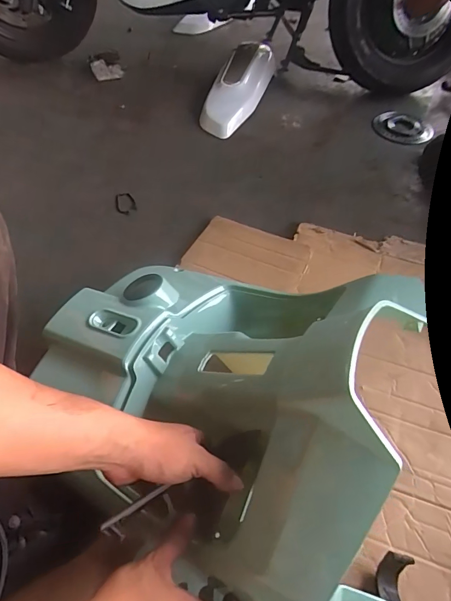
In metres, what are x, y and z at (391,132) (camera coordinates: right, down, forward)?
(0.466, -0.472, 1.080)

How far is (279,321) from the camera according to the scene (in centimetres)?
62.3

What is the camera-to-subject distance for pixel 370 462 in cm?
29.9

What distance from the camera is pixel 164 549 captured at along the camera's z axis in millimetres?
330

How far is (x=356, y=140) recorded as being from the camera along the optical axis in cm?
103.2

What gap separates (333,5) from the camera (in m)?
1.189

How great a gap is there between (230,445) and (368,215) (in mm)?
680

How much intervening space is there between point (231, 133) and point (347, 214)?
41.3 centimetres

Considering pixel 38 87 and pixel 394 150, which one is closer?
pixel 394 150

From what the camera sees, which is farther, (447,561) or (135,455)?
(447,561)

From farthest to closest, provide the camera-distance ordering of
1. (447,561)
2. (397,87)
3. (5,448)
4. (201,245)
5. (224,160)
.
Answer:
1. (397,87)
2. (224,160)
3. (201,245)
4. (447,561)
5. (5,448)

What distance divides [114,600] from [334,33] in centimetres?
147.8

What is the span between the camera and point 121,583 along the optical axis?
30.3 centimetres

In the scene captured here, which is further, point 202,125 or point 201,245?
point 202,125

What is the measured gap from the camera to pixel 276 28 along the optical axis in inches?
57.64

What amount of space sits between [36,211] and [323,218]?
2.083 feet

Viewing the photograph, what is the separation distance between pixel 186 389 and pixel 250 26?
4.880ft

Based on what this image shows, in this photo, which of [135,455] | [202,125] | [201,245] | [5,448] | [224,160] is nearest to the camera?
[5,448]

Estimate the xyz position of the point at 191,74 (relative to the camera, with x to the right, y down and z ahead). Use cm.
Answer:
(-10.2, -68.8, 117.1)

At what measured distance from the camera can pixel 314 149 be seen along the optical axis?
101.1 cm

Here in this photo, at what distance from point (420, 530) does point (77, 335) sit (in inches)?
21.16

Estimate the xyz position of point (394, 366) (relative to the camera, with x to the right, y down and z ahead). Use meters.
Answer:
(0.286, 0.112, 0.653)

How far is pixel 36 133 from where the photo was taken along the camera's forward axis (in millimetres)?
1042
